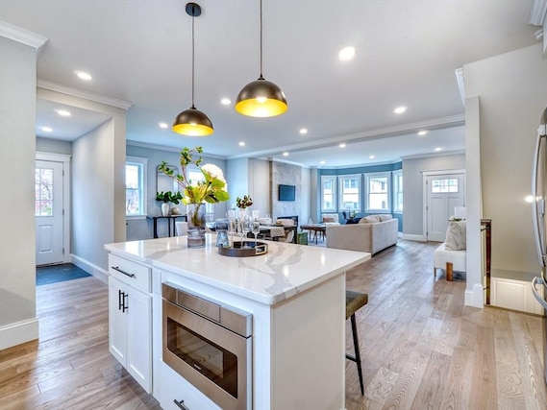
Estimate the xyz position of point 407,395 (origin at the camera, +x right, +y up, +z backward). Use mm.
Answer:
(848, -1217, -1735)

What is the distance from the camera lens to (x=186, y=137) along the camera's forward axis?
605 centimetres

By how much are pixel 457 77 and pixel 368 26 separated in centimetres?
168

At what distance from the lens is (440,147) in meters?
7.43

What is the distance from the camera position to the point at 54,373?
6.11 ft

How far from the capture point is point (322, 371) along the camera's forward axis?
4.21ft

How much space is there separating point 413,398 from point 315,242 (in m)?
6.54

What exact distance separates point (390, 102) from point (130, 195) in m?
5.71

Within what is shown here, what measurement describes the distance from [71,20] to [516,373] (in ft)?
14.3

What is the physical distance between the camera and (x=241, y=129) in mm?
5362

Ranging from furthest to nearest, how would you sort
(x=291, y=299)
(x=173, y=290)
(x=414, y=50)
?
(x=414, y=50)
(x=173, y=290)
(x=291, y=299)

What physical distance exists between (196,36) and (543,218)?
9.73 feet

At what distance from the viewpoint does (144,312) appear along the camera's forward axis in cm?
154

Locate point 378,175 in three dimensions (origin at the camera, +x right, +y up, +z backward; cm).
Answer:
(397, 113, -1032)

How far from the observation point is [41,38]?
2301 mm

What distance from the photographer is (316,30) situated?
7.62 ft

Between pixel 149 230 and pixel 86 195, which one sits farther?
pixel 149 230

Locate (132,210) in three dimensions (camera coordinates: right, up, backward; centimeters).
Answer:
(-339, -14, -617)

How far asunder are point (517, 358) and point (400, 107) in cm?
342

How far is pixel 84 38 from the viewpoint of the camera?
2.35 meters

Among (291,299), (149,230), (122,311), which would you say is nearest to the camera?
(291,299)

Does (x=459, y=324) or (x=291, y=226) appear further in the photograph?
(x=291, y=226)

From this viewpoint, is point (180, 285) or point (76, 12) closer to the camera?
point (180, 285)
